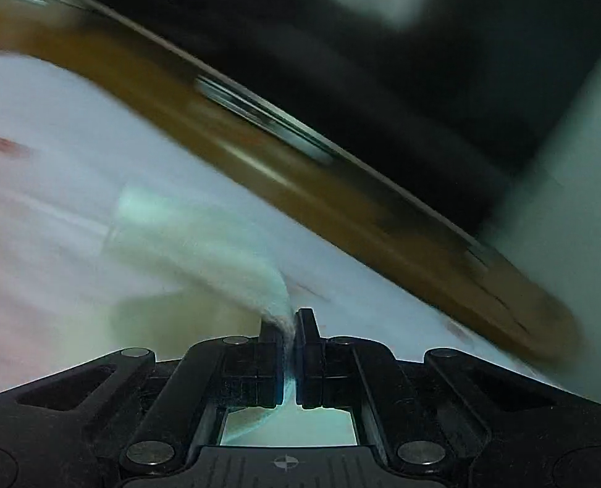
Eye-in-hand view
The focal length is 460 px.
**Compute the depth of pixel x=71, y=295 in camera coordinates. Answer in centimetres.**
24.3 cm.

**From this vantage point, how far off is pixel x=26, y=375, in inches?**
7.4 in.

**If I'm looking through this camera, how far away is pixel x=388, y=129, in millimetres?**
876 mm.

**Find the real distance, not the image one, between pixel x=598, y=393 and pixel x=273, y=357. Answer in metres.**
1.703 m.

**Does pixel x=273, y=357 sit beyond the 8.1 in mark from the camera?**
Nope.

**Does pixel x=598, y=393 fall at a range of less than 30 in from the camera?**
Nope.

